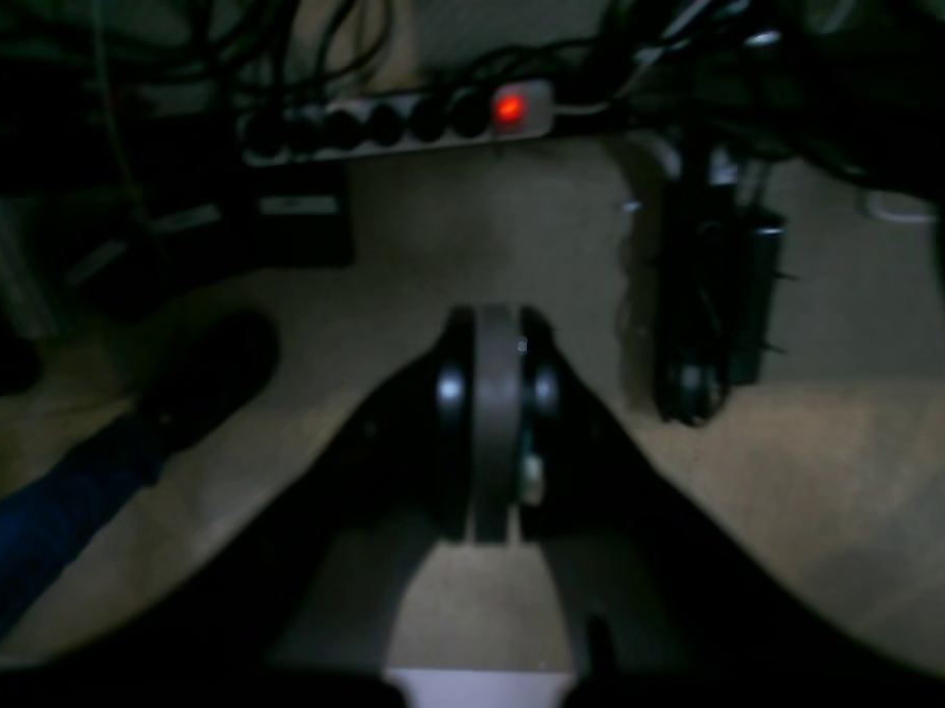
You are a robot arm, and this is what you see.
**Question:** What is the true length of the dark shoe at (222,373), not its size in pixels?
A) 17 centimetres B) 10 centimetres
**Answer:** A)

**Question:** What's the actual width across the dark shoe at (222,373)?
A) 9 centimetres B) 4 centimetres
**Answer:** A)

